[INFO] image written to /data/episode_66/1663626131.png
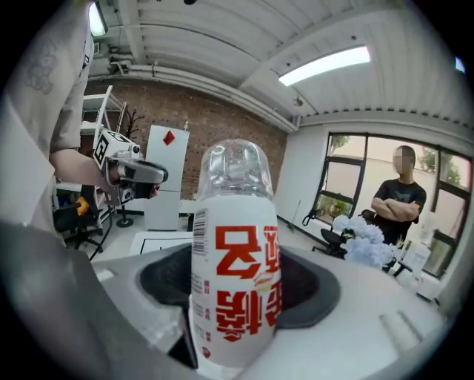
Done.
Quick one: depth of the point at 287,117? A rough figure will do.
2.7 metres.
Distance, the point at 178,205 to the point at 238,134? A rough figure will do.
1.9 metres.
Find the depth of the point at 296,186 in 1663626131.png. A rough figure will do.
2.9 metres.
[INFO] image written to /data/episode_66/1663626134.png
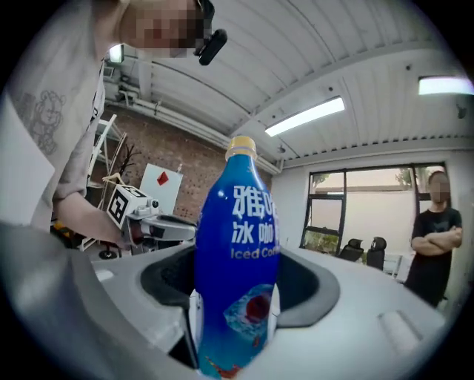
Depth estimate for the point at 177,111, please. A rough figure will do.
2.0 metres.
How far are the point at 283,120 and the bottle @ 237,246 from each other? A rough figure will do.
1.8 metres.
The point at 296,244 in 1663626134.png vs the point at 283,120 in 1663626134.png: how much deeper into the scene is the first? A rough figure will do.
1.1 metres.
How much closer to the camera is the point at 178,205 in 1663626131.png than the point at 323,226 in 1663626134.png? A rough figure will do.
0.7 metres.
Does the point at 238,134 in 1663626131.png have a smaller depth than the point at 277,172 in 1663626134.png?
Yes.
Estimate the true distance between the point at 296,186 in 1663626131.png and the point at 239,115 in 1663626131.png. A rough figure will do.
2.3 metres.
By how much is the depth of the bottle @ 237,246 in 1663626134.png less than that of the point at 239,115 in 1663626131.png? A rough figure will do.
2.2 metres.
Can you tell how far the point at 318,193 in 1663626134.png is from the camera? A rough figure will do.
2.6 metres.
